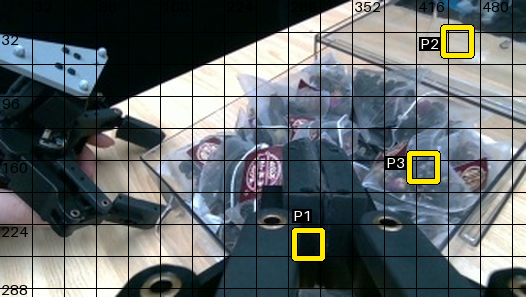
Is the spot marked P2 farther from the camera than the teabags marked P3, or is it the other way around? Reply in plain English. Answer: As for the spot marked P2 and the teabags marked P3, the farther away is the spot marked P2.
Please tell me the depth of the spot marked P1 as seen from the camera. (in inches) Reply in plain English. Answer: From the viewpoint of this photo, the spot marked P1 is 3.3 inches away.
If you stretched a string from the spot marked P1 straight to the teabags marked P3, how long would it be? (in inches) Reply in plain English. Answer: The estimated distance from the teabags marked P3 to the spot marked P1 is 4.0 inches.
